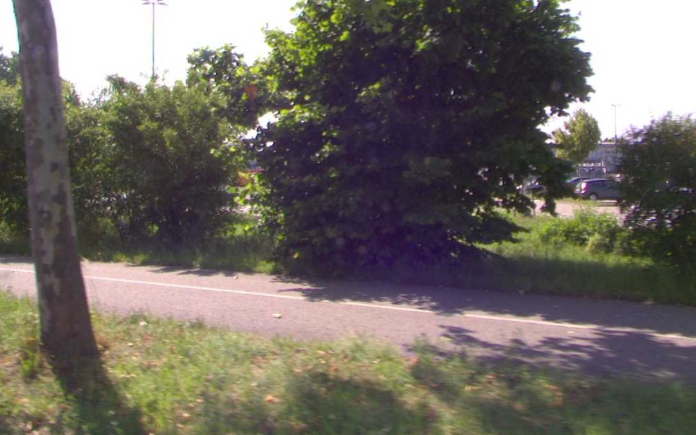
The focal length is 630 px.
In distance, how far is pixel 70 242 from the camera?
4.58 m

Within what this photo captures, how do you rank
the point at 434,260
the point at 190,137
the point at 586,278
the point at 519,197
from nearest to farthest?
the point at 586,278, the point at 434,260, the point at 519,197, the point at 190,137

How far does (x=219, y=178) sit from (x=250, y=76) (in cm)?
335

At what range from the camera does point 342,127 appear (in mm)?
9835

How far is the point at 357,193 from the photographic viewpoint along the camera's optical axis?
978 centimetres

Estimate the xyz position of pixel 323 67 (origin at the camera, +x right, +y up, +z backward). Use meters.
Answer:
(-0.41, 2.34, -10.14)

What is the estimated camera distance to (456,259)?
38.2 feet

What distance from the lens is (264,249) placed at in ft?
40.3

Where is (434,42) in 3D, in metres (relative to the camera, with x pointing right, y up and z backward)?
(1.18, 2.31, -8.59)

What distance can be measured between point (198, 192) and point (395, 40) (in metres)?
5.84

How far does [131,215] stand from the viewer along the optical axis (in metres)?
15.1

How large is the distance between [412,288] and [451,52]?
3297 mm

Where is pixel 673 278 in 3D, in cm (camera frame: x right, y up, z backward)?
(417, -75, -838)

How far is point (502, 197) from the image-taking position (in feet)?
39.0

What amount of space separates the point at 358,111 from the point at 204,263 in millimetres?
4021

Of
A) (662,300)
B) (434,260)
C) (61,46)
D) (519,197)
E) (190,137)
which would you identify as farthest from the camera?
(190,137)

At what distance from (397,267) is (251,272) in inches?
104

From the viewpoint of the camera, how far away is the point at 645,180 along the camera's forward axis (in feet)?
31.1

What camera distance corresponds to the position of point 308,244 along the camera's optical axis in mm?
10294

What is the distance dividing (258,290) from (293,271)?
1.67 meters

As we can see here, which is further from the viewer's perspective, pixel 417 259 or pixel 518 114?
pixel 518 114

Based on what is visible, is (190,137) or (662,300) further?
(190,137)
